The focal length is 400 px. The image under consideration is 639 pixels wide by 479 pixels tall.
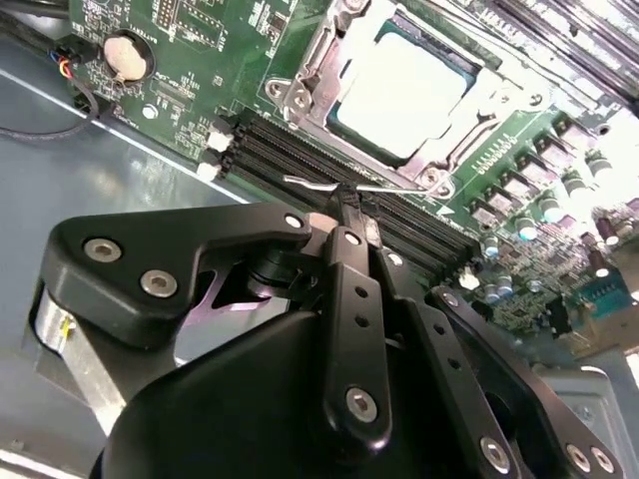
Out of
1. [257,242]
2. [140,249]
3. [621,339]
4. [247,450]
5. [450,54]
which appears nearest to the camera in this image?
[247,450]

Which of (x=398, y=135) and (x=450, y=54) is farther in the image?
(x=398, y=135)

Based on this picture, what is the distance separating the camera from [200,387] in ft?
0.20

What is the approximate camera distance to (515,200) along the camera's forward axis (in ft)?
0.62

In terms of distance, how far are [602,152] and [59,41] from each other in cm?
24.2

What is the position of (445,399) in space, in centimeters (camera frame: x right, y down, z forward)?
(2.3, 3.0, 7.2)

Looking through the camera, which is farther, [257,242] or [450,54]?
[450,54]

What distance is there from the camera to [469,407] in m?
0.07

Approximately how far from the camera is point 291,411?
0.06 meters

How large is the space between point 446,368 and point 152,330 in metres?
0.06

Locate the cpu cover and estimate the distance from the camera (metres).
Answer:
(468,112), 0.161 metres

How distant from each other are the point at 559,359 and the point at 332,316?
0.667 feet

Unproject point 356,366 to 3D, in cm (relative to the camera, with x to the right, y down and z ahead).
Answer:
(0.7, 2.3, 6.9)

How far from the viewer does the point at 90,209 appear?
17.4 cm

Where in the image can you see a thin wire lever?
[310, 185]

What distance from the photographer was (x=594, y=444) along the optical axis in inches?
3.27

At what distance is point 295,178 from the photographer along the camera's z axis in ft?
0.68

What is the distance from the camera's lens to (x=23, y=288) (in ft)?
0.47

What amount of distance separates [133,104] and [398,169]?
0.14 m
